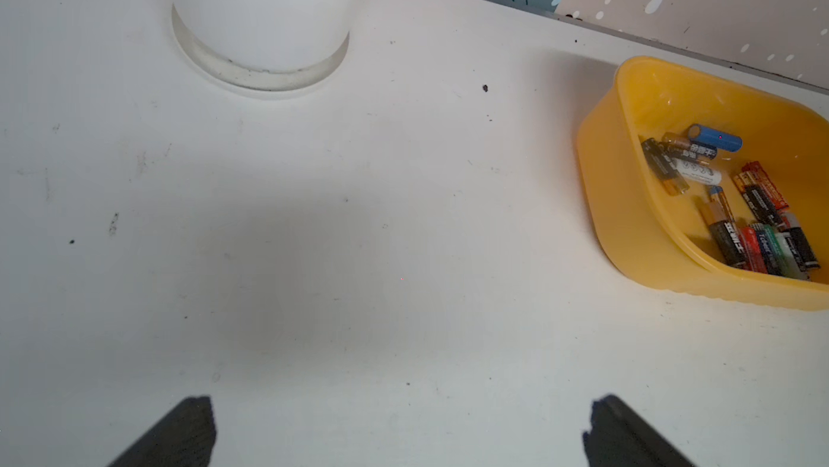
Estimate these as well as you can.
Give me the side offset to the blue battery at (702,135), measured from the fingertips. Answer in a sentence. For the fingers to line up with the blue battery at (702,135), the hand should shift 26.2 centimeters right.
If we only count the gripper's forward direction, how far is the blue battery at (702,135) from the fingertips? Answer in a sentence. Looking down the gripper's axis, the fingertips are behind the blue battery at (702,135) by 26.7 centimeters.
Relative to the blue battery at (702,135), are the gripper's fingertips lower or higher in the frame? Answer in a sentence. In the frame, the gripper's fingertips appear lower than the blue battery at (702,135).
